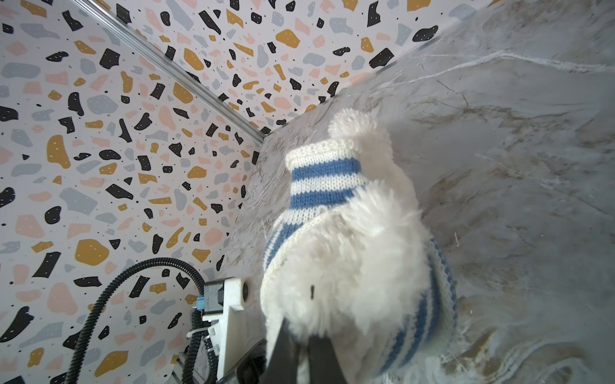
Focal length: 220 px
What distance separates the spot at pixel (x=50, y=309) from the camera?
477 mm.

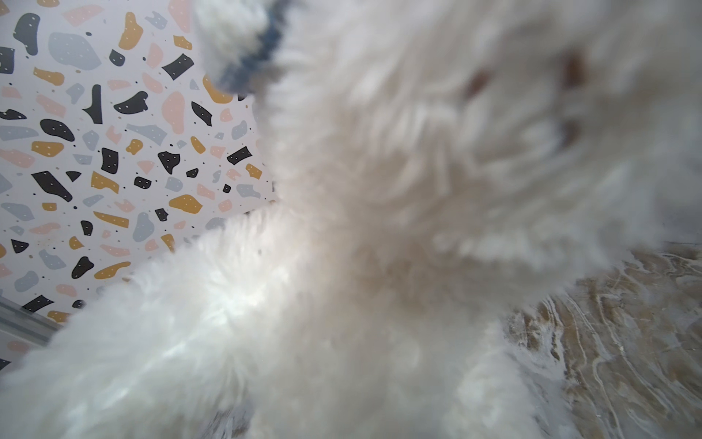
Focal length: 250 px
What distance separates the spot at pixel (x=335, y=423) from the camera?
64 mm.

